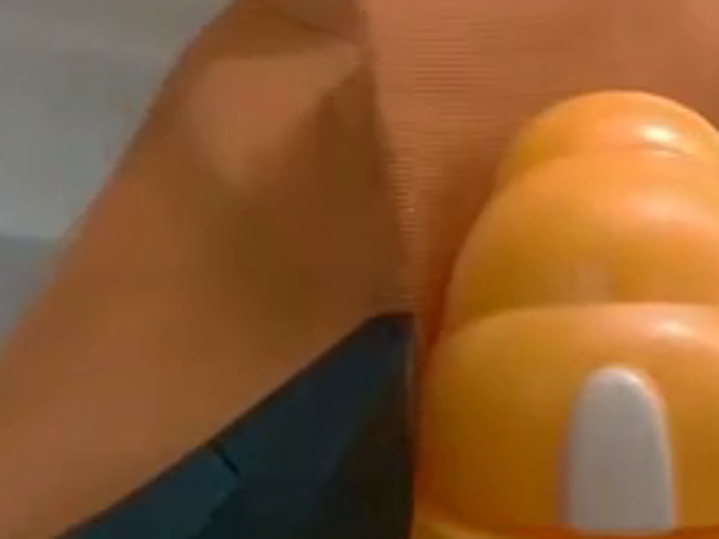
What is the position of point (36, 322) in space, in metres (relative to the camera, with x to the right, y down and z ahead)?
(-0.069, 0.011, 0.246)

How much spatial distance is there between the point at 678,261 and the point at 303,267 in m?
0.13

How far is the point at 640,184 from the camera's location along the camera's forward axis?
9.4cm

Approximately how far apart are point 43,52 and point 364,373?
0.18 metres

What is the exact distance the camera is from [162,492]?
73mm

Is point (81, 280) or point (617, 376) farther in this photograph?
point (81, 280)

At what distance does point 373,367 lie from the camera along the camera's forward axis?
0.09 meters

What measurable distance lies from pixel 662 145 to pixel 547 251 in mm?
19

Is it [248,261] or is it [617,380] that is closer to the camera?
[617,380]

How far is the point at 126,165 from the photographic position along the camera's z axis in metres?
0.24

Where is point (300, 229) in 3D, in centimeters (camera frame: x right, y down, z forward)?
(-1.1, -0.8, 21.3)

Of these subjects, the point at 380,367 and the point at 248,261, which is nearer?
the point at 380,367

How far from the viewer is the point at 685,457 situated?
0.278ft

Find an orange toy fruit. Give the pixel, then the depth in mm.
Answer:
(614, 405), 86 mm

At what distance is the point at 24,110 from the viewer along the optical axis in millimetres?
249

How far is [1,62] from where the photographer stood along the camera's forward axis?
24.9 cm

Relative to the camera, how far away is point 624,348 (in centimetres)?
8.7
